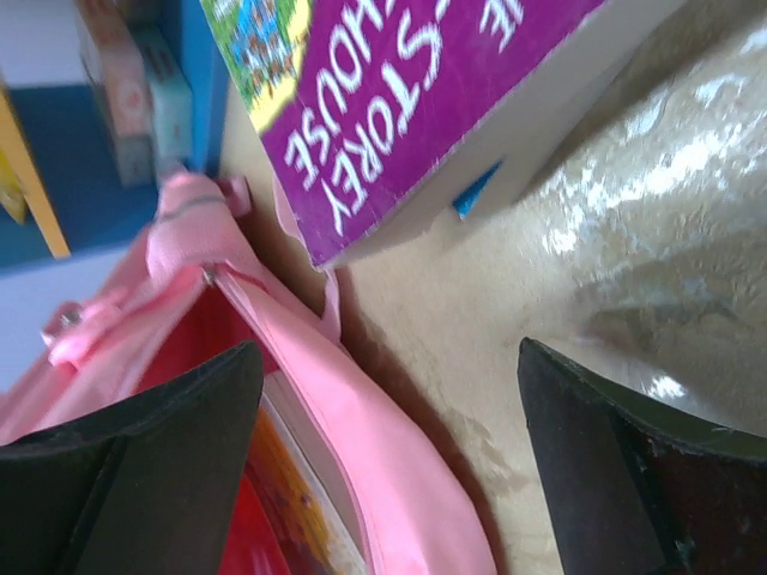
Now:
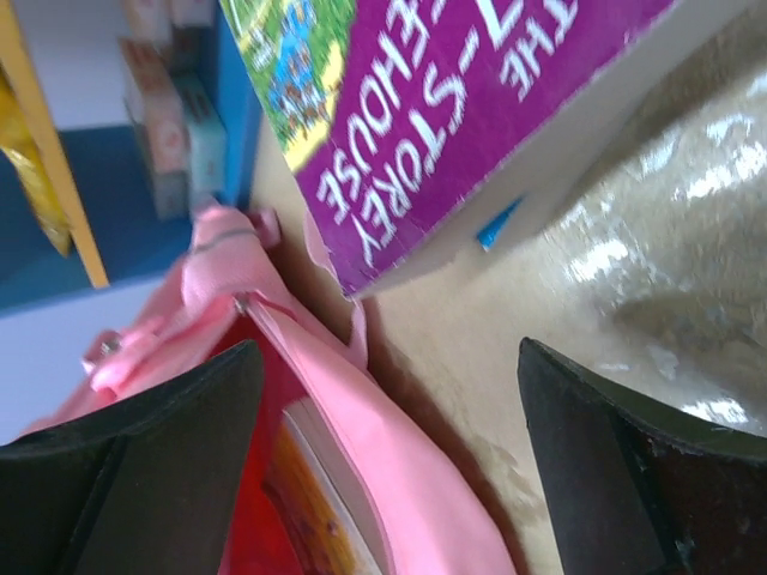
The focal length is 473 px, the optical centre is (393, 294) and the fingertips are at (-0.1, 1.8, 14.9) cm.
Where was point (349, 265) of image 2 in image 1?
[319, 234]
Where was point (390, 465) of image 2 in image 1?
[363, 438]
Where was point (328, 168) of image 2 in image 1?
[296, 129]
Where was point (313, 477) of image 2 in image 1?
[286, 451]
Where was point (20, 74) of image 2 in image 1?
out of view
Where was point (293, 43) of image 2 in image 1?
out of view
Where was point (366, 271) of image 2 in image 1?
[336, 240]
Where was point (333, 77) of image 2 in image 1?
[300, 27]
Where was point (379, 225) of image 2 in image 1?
[349, 191]
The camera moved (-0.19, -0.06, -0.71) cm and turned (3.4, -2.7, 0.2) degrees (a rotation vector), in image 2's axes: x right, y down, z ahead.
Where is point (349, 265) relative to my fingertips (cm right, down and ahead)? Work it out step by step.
In image 1: (319, 234)
Lens distortion: small
Without the rotation = (319, 234) rotated by (-3.4, 2.7, -0.2) degrees = (342, 263)
Parallax in x = 342 − 349 = -7 px, too small to triangulate
Estimated depth ≈ 16.4 cm
Right of the camera = (x − centre x) × depth ÷ focal length = (349 − 393) × 16.4 ÷ 473 = -1.5 cm
Down from the camera = (y − centre y) × depth ÷ focal length = (265 − 294) × 16.4 ÷ 473 = -1.0 cm
Offset = (right, down, depth) − fingertips = (-1.5, -1.0, 16.4) − (-0.1, 1.8, 14.9) = (-1.4, -2.8, 1.5) cm
Between the fingers? no
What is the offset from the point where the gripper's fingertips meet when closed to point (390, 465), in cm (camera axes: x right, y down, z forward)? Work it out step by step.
In image 1: (363, 438)
Lens distortion: small
Without the rotation = (363, 438) rotated by (-3.4, 2.7, -0.2) degrees = (386, 469)
Parallax in x = 386 − 390 = -4 px, too small to triangulate
Estimated depth ≈ 23.7 cm
Right of the camera = (x − centre x) × depth ÷ focal length = (390 − 393) × 23.7 ÷ 473 = -0.2 cm
Down from the camera = (y − centre y) × depth ÷ focal length = (465 − 294) × 23.7 ÷ 473 = 8.6 cm
Offset = (right, down, depth) − fingertips = (-0.2, 8.6, 23.7) − (-0.1, 1.8, 14.9) = (-0.1, 6.8, 8.8) cm
Between the fingers? no
